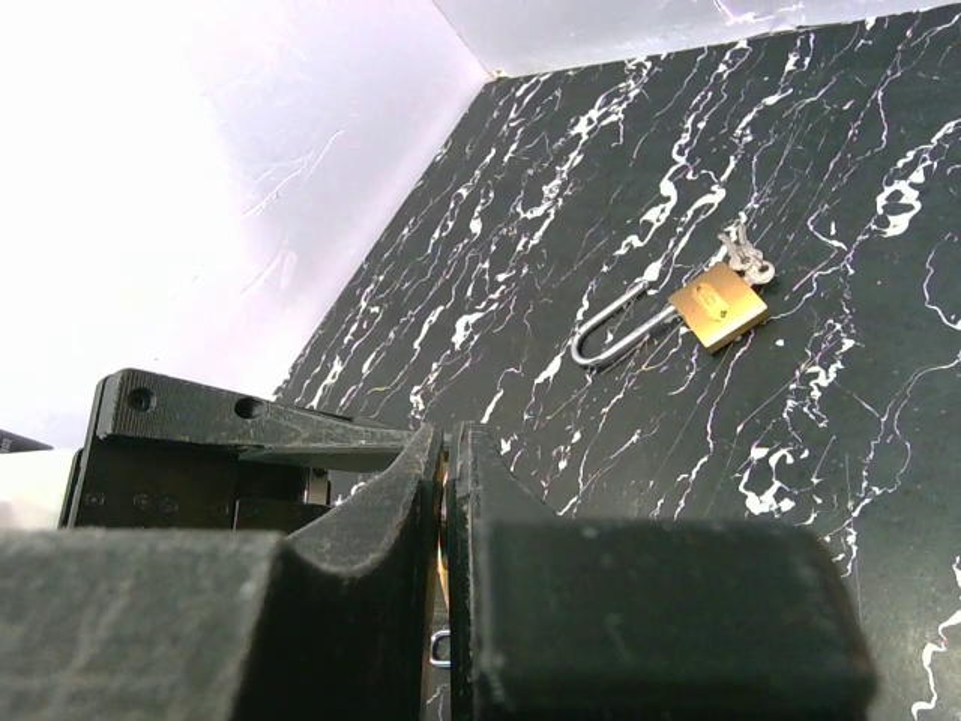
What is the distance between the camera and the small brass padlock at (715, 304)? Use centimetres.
38.8 centimetres
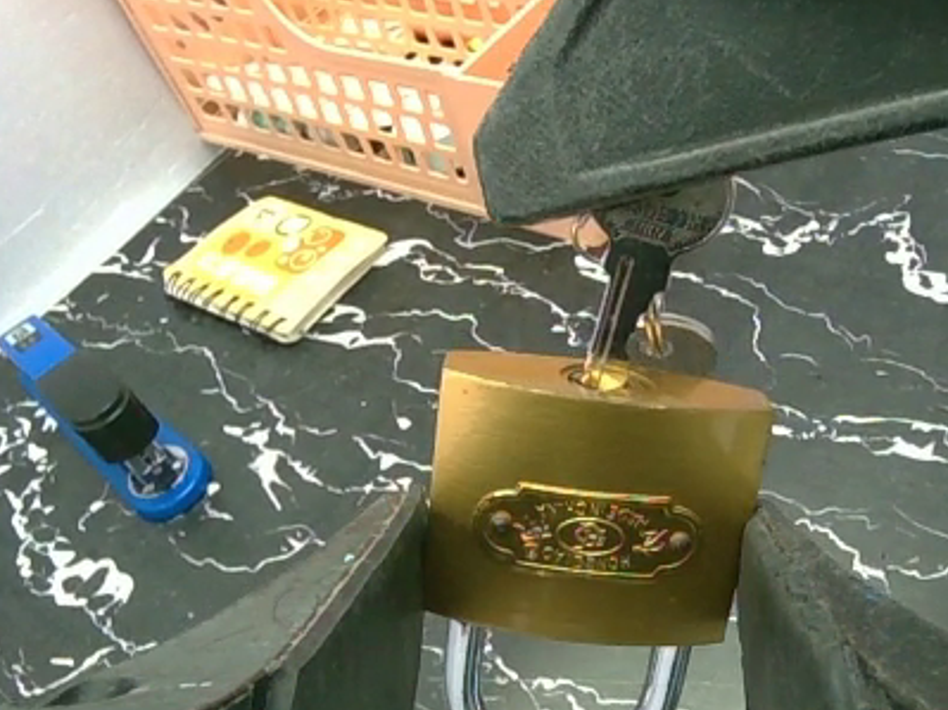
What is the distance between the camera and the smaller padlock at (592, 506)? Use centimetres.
13.2 centimetres
